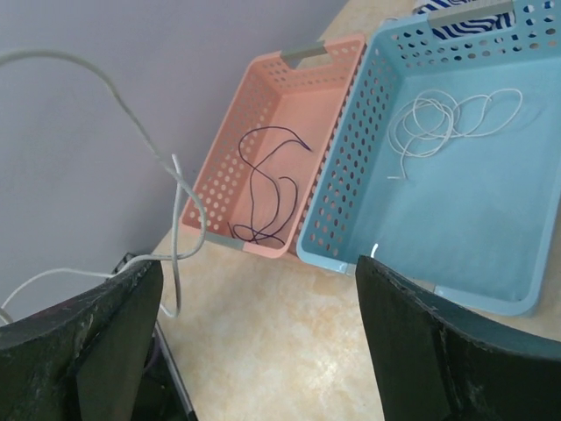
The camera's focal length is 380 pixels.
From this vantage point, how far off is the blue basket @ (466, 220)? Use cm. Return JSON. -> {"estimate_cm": 38.3}
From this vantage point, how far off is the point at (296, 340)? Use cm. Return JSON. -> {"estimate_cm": 44.4}
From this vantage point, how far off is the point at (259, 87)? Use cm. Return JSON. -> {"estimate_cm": 61.1}
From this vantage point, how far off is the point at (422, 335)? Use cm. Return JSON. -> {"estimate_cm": 9.0}
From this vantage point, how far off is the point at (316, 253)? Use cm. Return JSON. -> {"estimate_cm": 40.8}
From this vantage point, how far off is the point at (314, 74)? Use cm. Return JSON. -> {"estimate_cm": 56.4}
